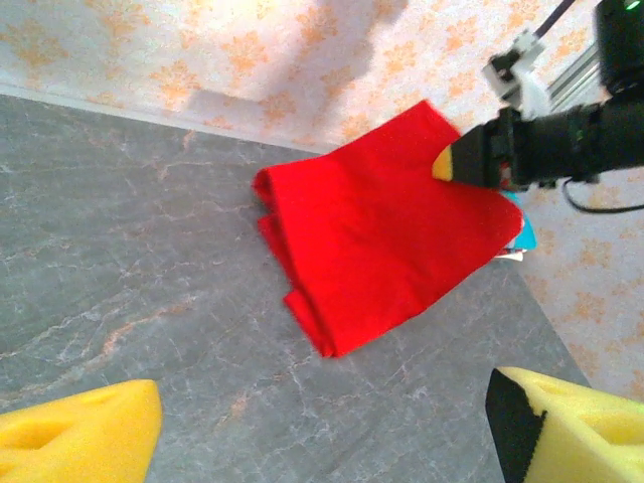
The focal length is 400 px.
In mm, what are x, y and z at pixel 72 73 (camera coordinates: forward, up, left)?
(437, 188, 272)

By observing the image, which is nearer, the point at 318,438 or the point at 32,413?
the point at 32,413

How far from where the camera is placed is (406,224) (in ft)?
1.399

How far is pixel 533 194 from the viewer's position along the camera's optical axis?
0.764 meters

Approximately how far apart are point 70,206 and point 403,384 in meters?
0.372

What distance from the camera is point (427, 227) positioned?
1.366 ft

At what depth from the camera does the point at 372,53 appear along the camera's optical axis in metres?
0.541

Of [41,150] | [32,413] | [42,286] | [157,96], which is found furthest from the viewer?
[157,96]

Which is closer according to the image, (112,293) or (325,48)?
(112,293)

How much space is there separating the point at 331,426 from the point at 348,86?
450mm

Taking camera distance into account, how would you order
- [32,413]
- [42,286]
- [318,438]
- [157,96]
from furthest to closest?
1. [157,96]
2. [318,438]
3. [42,286]
4. [32,413]

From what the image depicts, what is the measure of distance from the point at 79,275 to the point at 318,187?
0.254 meters

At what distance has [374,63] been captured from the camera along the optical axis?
0.556m

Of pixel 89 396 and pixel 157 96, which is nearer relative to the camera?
pixel 89 396

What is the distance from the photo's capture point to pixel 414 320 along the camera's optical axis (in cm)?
49.1

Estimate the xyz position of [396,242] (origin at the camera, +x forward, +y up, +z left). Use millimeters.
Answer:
(432, 1, -87)

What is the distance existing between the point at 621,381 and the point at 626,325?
0.298ft

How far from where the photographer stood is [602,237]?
663 mm

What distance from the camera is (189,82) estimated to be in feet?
1.605

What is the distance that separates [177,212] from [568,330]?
68.3 cm

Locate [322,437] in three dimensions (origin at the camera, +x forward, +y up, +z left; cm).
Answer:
(34.5, -17.0, -0.5)

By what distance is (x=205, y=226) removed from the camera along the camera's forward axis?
1.378ft

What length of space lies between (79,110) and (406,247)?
386 millimetres
